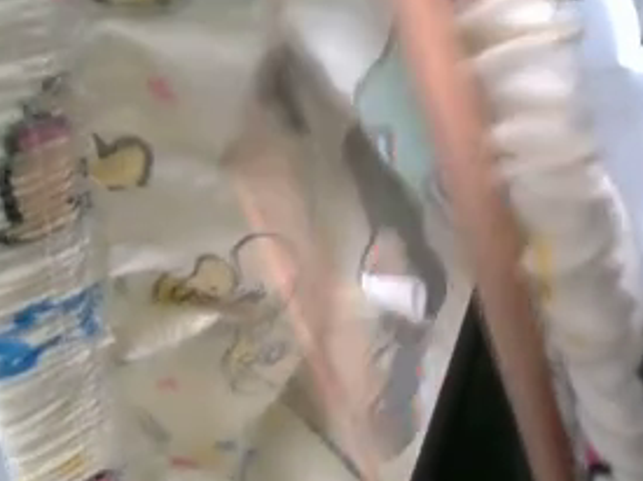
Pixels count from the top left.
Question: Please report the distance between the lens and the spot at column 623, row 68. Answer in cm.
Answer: approximately 128.7 cm

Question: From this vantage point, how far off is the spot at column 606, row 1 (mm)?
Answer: approximately 1288 mm

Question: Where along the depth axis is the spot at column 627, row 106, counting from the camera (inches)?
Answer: approximately 48.9 in

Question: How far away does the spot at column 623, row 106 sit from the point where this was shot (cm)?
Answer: approximately 124.5 cm

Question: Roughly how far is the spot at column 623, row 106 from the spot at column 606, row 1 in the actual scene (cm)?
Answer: approximately 19.6 cm

